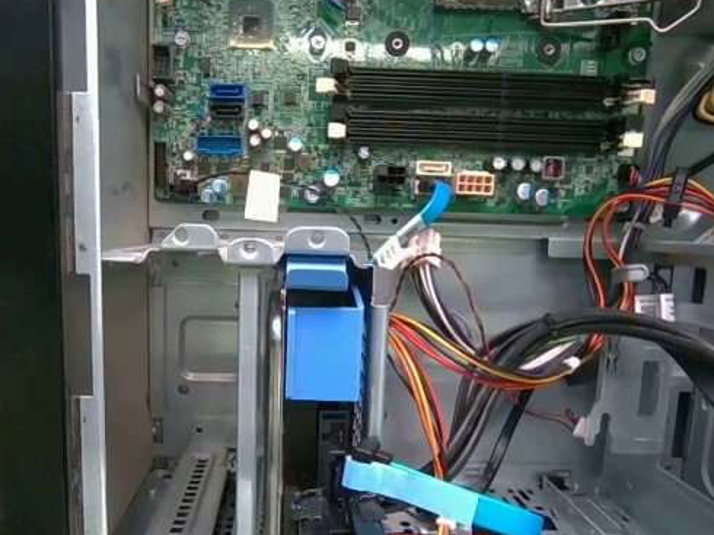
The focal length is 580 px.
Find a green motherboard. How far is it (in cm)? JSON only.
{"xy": [293, 35], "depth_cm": 28.6}
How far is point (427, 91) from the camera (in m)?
0.284
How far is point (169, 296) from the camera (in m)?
0.317
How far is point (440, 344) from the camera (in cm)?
26.1
